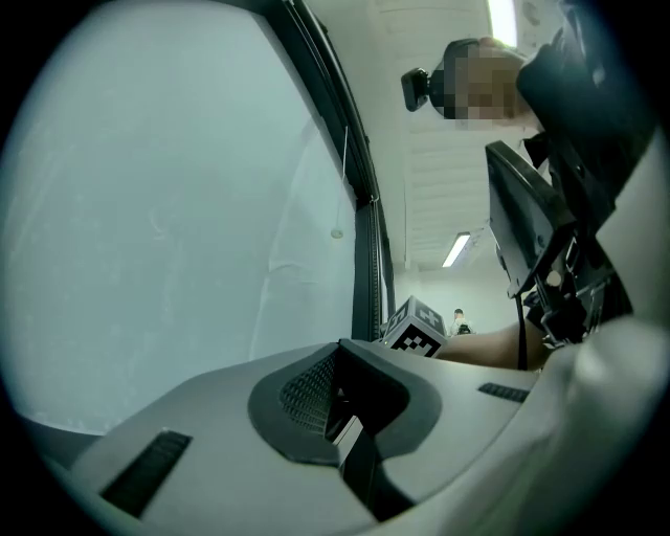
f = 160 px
How far is the spot at (336, 144) located from the spot at (253, 224), in cm? No need to be exact.
=> 55
Range to the spot at (253, 224), in cm? No need to be exact.
=> 18
The spot at (465, 284) further away than the spot at (300, 359)? (yes/no)
=> Yes
